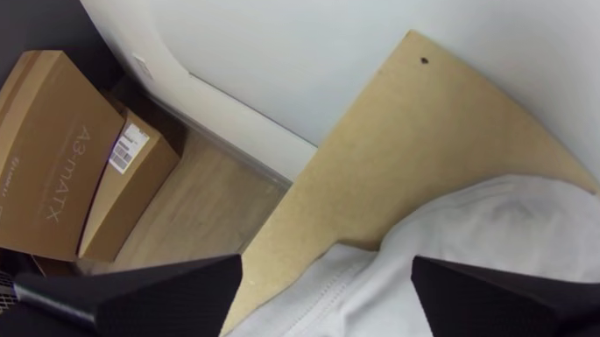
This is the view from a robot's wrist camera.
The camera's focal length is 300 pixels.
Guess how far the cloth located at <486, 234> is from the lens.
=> 168 millimetres
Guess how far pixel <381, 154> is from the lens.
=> 183 millimetres
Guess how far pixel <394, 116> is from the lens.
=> 193 millimetres
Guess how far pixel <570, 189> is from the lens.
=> 177 millimetres
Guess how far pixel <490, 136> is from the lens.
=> 191 millimetres
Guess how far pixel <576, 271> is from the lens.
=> 149 millimetres
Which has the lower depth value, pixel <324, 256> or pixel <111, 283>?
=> pixel <111, 283>
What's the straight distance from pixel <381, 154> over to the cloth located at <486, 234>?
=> 89 millimetres
